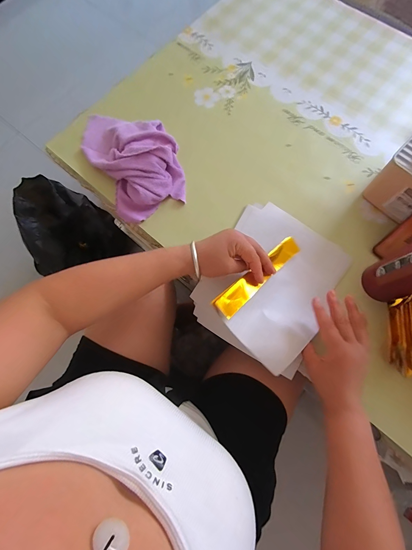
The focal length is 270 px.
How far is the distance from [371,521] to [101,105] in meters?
0.811

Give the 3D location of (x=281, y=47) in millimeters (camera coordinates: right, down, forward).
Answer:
(179, -538, 632)

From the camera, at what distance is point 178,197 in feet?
1.696

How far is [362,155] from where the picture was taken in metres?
0.547

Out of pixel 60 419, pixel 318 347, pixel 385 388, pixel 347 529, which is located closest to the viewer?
pixel 60 419

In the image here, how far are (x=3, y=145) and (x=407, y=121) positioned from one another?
1557 millimetres

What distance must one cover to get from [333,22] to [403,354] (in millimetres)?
775

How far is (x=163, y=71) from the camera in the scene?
2.009 ft

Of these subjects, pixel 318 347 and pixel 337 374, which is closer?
pixel 337 374

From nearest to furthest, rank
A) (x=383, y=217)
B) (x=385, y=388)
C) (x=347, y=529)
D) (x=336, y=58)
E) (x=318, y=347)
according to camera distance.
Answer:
(x=347, y=529), (x=318, y=347), (x=385, y=388), (x=383, y=217), (x=336, y=58)

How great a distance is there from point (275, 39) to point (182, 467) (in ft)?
2.853

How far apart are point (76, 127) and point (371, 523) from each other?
2.606ft

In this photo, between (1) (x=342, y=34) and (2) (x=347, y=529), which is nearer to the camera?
(2) (x=347, y=529)

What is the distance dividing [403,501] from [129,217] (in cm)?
103.6

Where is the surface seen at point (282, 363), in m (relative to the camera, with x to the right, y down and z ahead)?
(0.113, 0.131, 0.392)

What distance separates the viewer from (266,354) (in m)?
0.397

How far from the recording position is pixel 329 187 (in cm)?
53.1

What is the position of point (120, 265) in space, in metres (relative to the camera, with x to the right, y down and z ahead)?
(-0.118, -0.013, 0.367)

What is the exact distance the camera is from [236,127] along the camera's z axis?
58.2cm

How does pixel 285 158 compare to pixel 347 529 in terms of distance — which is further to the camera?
pixel 285 158

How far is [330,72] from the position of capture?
60.6 centimetres

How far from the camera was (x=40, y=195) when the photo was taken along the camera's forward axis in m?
0.893

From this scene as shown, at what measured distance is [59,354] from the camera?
49.0 centimetres
